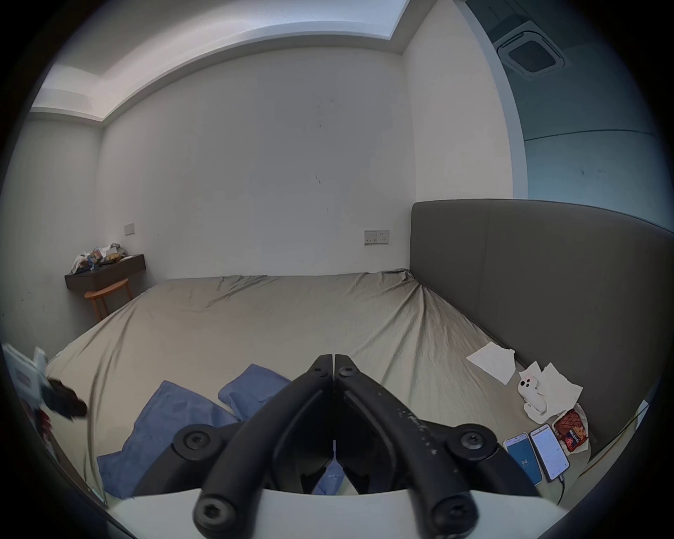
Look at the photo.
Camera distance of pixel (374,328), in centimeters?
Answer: 72.0 cm or so.
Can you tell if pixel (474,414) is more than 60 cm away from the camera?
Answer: no
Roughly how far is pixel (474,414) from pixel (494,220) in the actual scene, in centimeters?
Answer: Looks like 60.3 cm.
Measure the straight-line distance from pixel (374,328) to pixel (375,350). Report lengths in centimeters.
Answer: 12.7 cm
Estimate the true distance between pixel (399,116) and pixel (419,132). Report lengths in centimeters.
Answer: My estimate is 21.1 cm.
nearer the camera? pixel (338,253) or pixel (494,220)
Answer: Pixel (494,220) is nearer the lens.
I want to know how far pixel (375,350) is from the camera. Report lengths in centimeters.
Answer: About 60.0 cm from the camera.
